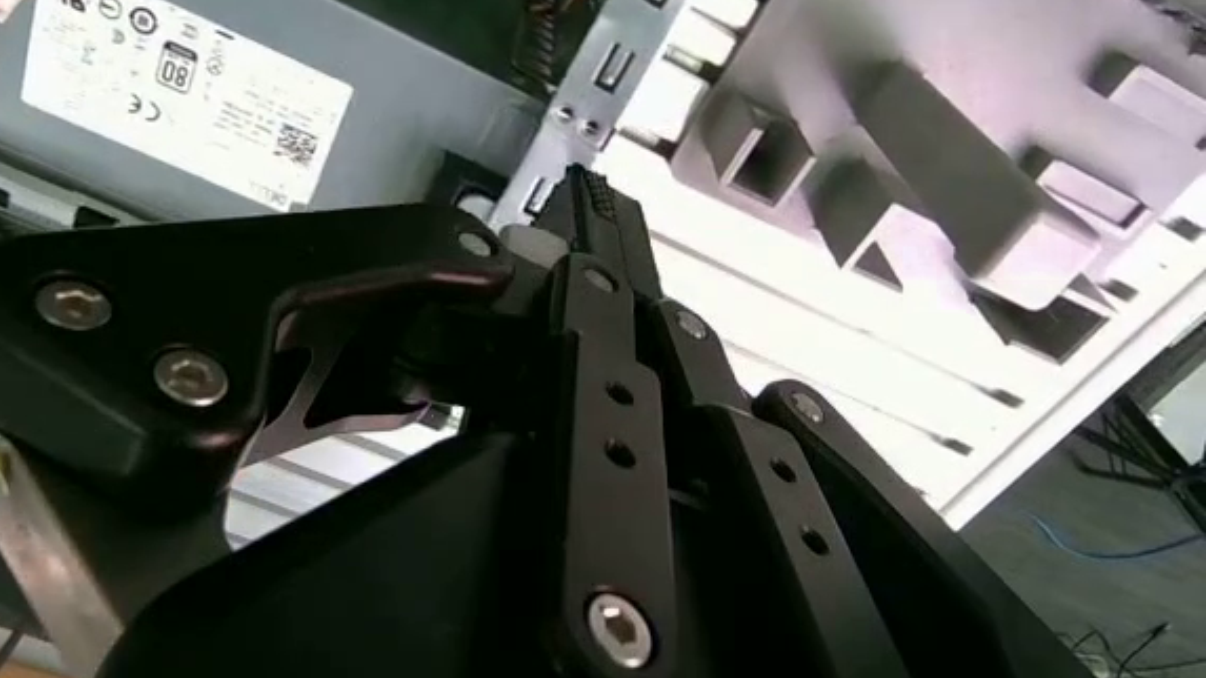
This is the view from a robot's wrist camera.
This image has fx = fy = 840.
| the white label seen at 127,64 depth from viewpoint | 20.9 cm |
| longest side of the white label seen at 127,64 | 7.8 cm |
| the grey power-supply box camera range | 20.4 cm |
